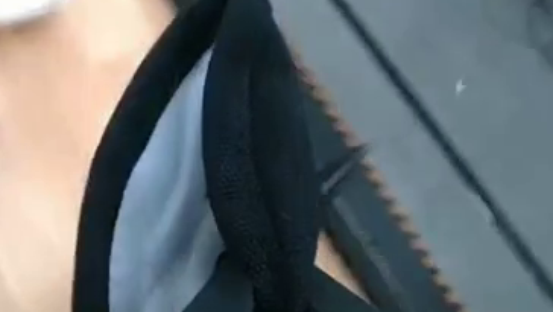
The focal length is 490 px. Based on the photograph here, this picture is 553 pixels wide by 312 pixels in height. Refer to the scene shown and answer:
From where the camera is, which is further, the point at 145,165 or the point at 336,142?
the point at 336,142

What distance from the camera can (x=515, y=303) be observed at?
72.11 inches

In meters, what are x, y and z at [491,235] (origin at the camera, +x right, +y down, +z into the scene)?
(0.793, 0.298, 1.923)

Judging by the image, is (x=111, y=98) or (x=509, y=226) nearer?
(x=111, y=98)

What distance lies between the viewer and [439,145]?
1990 mm

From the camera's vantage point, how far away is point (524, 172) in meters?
2.159

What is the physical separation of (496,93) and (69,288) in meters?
2.274

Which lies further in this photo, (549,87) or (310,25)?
(549,87)

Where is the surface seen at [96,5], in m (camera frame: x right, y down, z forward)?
(-0.163, -0.136, 0.437)

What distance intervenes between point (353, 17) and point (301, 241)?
2.065 metres

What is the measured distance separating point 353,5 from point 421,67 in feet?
1.242

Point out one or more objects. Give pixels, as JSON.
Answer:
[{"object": "black oven mitt", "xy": [196, 189]}]

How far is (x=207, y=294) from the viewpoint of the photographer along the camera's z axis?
0.076 m

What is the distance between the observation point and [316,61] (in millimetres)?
1865

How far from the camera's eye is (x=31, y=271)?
32.1cm

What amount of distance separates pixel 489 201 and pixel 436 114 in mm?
391

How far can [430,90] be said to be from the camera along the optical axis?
82.41 inches

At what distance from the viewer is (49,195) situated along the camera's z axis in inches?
13.71
